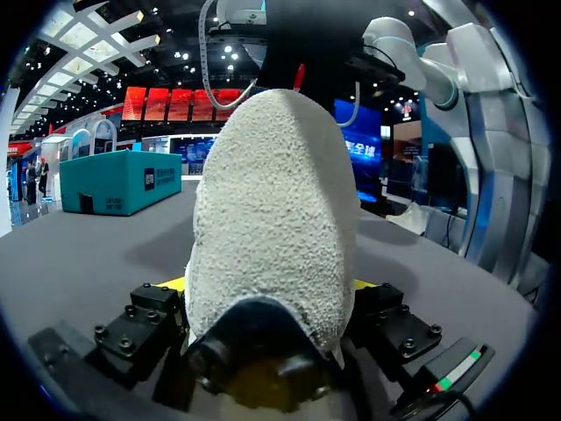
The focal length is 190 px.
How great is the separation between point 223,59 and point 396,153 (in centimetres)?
583.7

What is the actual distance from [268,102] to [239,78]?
21.586 ft

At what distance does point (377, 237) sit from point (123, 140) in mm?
6841

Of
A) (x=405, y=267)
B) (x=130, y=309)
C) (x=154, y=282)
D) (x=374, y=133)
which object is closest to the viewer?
(x=130, y=309)

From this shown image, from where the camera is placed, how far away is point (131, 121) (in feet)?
13.798

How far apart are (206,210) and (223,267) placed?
2.2 centimetres

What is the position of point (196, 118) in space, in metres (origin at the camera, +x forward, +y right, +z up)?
(4.953, -2.386, 2.813)

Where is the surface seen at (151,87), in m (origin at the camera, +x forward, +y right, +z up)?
(4.091, -3.997, 3.989)

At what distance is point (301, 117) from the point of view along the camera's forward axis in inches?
2.49

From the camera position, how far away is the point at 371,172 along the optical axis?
8.890 feet

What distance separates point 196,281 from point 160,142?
6.144 metres

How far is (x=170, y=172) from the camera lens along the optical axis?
529 mm

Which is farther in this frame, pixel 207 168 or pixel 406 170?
pixel 406 170

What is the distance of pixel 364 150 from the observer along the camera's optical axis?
2570 mm

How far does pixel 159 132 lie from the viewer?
15.292 ft

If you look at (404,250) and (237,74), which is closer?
(404,250)

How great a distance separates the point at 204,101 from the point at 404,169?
623.1 cm

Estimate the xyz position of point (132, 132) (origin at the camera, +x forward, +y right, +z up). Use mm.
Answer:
(4335, -4532, 2459)

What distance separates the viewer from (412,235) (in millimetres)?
301

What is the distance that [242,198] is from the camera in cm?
6.1

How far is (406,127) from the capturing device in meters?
3.736

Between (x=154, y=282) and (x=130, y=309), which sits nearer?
(x=130, y=309)

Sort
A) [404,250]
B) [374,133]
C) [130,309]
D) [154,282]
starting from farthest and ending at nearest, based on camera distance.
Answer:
[374,133]
[404,250]
[154,282]
[130,309]
